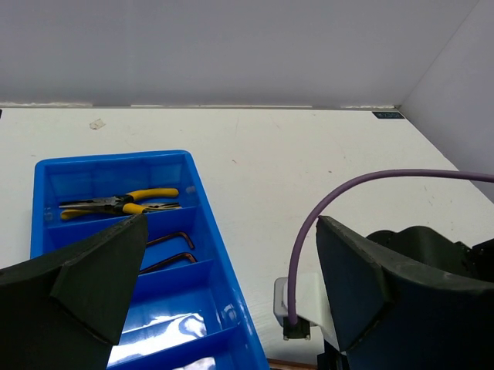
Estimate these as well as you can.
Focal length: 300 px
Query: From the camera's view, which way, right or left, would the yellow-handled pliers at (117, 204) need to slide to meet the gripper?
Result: right
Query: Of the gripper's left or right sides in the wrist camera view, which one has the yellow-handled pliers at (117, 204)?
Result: left
